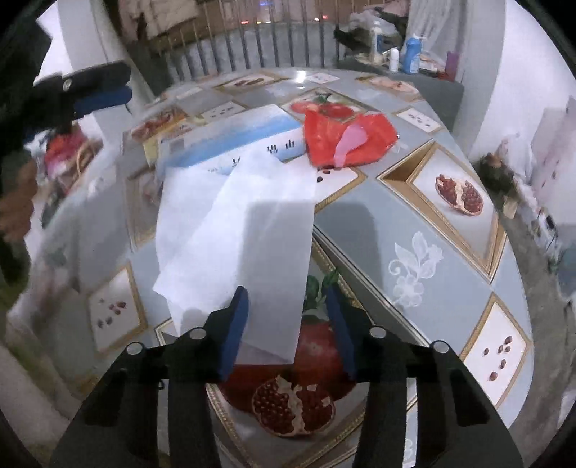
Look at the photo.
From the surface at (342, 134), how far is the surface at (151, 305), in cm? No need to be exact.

21

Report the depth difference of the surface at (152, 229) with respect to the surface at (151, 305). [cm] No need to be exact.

4

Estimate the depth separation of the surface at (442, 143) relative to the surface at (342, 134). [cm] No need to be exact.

3

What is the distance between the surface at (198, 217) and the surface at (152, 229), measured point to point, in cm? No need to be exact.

5

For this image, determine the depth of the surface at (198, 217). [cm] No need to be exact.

16

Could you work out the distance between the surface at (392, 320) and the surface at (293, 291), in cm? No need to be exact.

6

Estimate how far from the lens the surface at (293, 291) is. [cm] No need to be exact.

13

